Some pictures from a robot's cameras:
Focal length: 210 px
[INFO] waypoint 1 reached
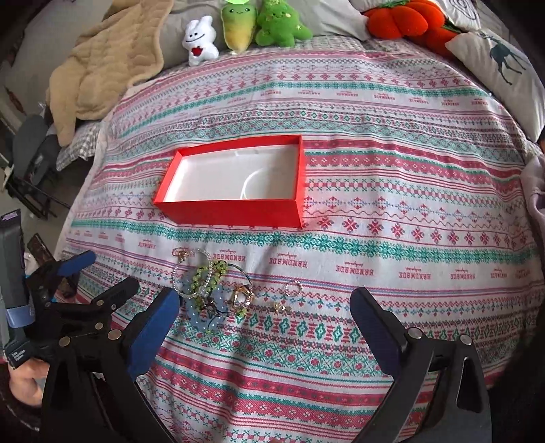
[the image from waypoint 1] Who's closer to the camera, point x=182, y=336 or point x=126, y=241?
Point x=182, y=336
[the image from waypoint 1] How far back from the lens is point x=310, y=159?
About 0.277 metres
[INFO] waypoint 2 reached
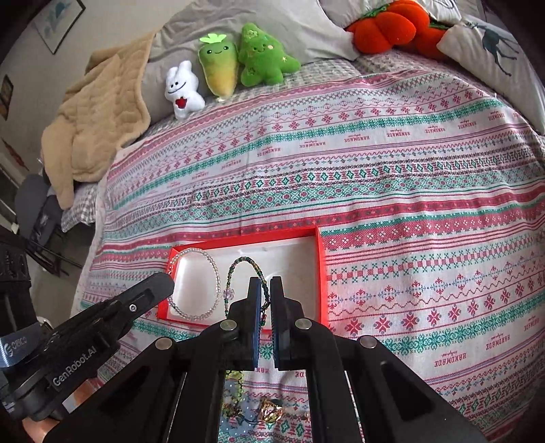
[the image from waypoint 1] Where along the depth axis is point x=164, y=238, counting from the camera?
About 0.275 metres
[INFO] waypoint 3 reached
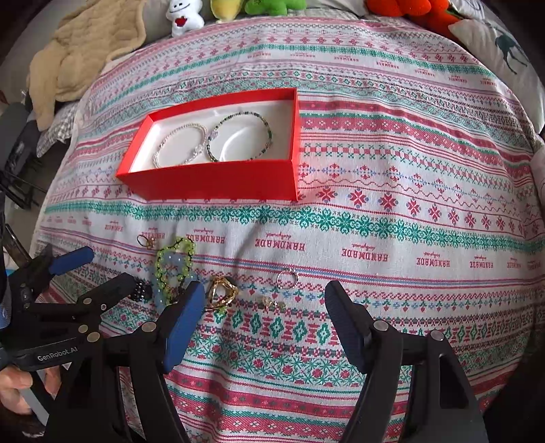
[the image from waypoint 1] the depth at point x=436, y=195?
About 0.202 metres
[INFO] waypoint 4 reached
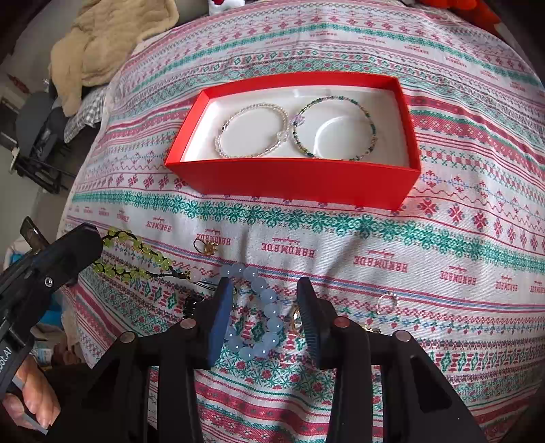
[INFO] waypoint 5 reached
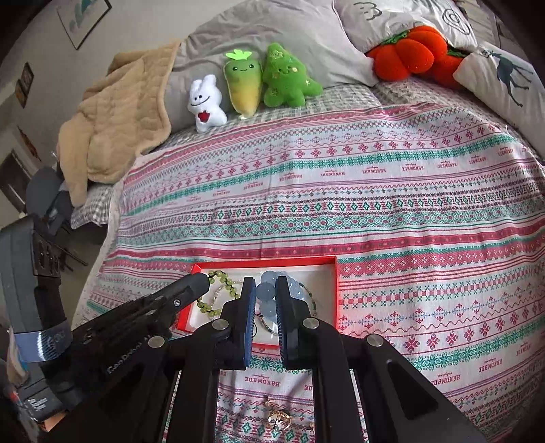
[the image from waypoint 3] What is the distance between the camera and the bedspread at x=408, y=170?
About 0.169 metres
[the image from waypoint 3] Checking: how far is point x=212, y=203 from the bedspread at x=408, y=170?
About 0.202 metres
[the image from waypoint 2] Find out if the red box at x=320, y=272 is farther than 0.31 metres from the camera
No
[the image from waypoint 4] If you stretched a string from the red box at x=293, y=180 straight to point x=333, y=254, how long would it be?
About 0.060 metres
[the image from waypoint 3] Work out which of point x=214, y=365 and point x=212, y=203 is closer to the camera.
Point x=214, y=365
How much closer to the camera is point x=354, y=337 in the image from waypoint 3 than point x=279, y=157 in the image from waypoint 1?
0.167 metres
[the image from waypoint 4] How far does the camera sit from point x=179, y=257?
About 0.187 metres
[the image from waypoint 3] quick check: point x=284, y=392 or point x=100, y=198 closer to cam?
Point x=284, y=392
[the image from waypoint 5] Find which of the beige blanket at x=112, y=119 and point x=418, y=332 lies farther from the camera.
The beige blanket at x=112, y=119
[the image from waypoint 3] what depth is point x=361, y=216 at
About 0.168 metres
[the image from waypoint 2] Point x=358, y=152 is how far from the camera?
About 0.277 metres
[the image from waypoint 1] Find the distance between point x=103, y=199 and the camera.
About 0.349 metres
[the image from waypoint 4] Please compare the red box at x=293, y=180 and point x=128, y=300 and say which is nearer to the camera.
The red box at x=293, y=180
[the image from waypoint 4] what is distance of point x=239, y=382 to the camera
About 0.132 metres
